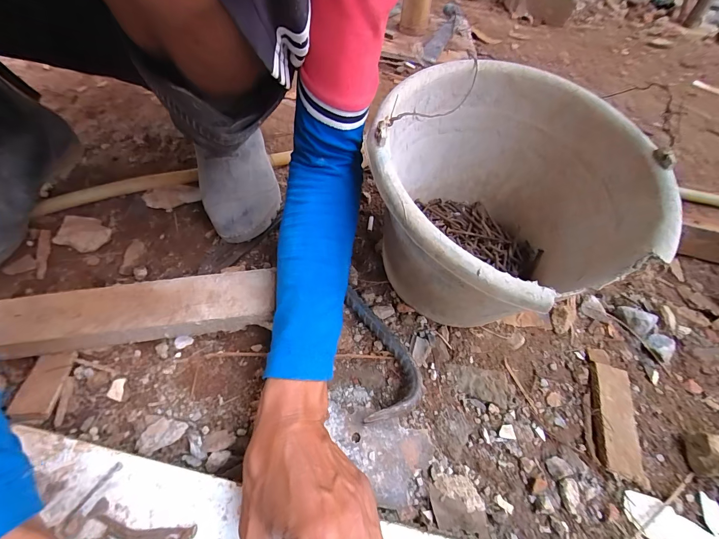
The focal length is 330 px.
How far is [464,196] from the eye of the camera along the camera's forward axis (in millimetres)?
484

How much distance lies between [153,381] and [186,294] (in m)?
0.098

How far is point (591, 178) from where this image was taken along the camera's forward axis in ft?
1.173

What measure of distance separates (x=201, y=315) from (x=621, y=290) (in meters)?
0.565

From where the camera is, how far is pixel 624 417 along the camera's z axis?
36.4 centimetres

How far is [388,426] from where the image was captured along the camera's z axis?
13.14 inches

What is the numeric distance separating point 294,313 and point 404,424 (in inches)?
6.68

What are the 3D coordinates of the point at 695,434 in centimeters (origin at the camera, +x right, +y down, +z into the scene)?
(36.5, 17.9, 35.9)

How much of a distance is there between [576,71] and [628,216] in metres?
0.900

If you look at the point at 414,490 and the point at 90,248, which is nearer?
the point at 414,490

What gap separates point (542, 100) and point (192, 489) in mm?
506

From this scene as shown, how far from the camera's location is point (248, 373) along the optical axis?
356 millimetres

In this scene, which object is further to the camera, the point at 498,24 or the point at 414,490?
the point at 498,24

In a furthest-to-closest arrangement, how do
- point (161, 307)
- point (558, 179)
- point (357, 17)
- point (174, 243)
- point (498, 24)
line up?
point (498, 24) > point (174, 243) > point (558, 179) > point (161, 307) > point (357, 17)

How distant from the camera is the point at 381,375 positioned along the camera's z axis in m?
0.365

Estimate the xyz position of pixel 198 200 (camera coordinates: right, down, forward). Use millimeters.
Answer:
(-241, -103, 494)

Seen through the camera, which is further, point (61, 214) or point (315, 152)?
point (61, 214)

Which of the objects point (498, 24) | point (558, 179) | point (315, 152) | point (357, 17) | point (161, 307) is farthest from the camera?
point (498, 24)

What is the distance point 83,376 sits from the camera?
343mm

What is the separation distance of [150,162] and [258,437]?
0.490m

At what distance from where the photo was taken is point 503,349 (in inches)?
16.06

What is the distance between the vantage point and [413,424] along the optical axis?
1.117 ft

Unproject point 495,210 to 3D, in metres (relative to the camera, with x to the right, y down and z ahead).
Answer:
(0.192, -0.082, 0.464)
